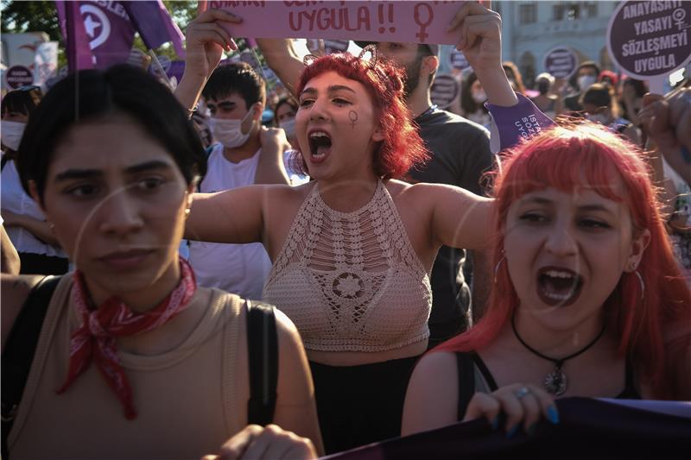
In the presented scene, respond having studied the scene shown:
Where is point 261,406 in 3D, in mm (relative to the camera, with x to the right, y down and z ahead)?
(-167, 349, 1610)

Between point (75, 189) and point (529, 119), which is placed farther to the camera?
point (529, 119)

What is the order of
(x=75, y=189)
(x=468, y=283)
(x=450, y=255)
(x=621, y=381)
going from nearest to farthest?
(x=75, y=189) → (x=621, y=381) → (x=450, y=255) → (x=468, y=283)

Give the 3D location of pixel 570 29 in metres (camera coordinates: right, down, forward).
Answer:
(7.66, -6.83, 27.70)

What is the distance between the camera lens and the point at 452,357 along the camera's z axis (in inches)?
72.1

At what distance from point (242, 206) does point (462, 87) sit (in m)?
6.56

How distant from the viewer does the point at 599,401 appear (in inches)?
65.1

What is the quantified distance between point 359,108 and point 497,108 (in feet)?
1.45

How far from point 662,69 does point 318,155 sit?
180 cm

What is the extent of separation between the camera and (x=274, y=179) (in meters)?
4.11

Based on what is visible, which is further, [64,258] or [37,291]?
[64,258]

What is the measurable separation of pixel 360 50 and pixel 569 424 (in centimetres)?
160

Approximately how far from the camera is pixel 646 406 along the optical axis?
1.68 meters

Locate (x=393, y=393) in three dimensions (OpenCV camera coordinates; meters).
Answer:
(0.15, 0.50, 2.50)

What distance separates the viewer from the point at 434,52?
3834mm

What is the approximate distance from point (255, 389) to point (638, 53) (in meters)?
2.86

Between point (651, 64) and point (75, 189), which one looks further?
point (651, 64)

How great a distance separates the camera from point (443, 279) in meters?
3.26

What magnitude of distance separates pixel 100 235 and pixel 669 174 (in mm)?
2871

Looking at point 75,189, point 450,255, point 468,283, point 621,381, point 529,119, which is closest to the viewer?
point 75,189

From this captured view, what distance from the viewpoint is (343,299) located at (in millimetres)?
2449

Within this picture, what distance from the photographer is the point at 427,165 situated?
11.4ft

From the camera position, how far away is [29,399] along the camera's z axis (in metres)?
1.55
